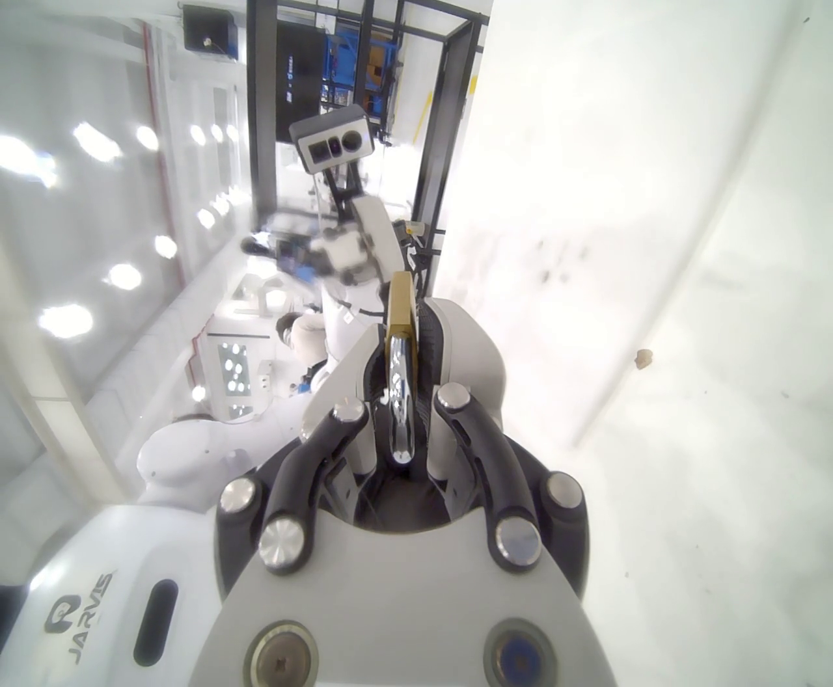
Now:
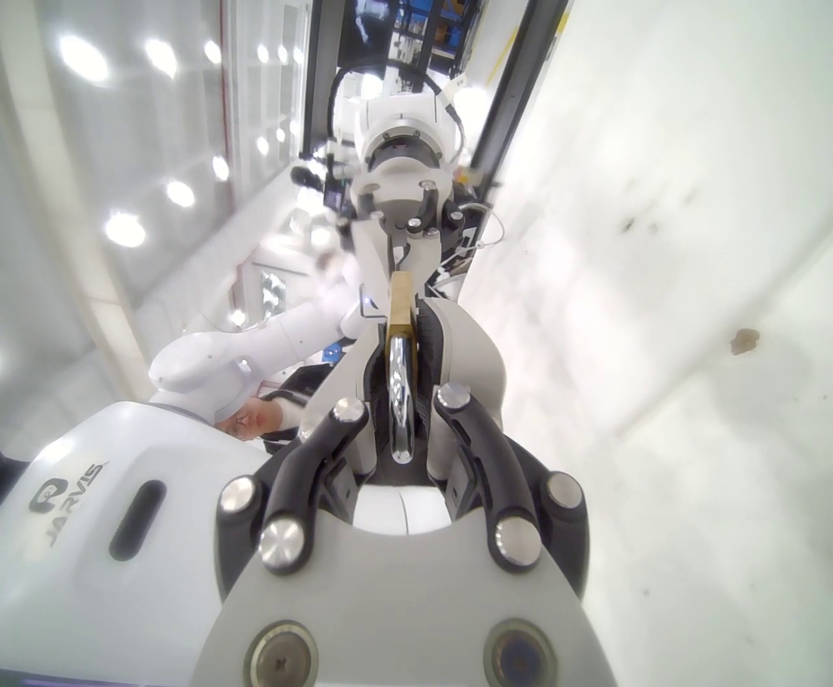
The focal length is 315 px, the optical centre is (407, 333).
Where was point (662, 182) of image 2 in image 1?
[564, 242]
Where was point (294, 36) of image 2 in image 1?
[226, 115]
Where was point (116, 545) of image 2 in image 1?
[140, 651]
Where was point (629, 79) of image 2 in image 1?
[527, 160]
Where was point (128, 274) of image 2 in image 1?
[75, 366]
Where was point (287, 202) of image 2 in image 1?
[237, 269]
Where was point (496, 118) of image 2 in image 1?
[427, 174]
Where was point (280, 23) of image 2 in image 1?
[210, 104]
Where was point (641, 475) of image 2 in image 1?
[598, 477]
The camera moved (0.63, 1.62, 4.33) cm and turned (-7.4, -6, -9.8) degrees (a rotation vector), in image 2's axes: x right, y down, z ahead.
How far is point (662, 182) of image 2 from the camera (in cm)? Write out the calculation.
Match in image 1: (564, 242)
Lens distortion: too large to triangulate
Depth by eye ≈ 20.0 cm
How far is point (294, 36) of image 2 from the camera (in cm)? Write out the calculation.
Match in image 1: (226, 115)
Lens distortion: too large to triangulate
Depth by eye ≈ 400.3 cm
